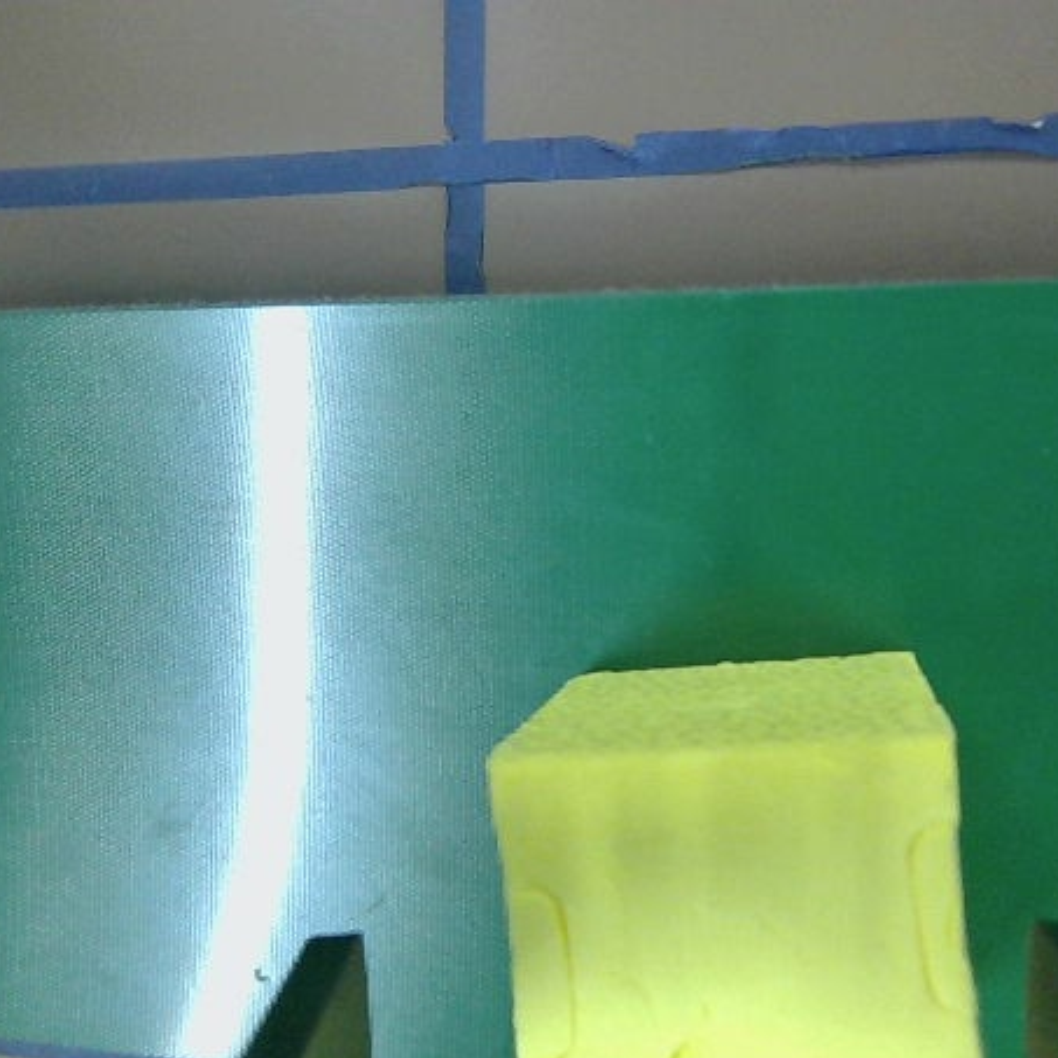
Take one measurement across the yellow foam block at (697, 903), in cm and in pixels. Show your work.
Real span ≈ 5.8 cm
Edges: (509, 918), (960, 883)
Span in pixels = sqrt((960 - 509)^2 + (918 - 883)^2) = 452 px
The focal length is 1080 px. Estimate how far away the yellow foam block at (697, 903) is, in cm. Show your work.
Depth = focal length * real span / span in pixels = 1080 * 5.8 / 452 = 13.9 cm
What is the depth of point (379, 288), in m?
0.270
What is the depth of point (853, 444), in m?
0.183
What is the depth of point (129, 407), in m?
0.208
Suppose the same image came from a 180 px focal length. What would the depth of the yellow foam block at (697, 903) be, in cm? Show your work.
Depth = focal length * real span / span in pixels = 180 * 5.8 / 452 = 2.3 cm
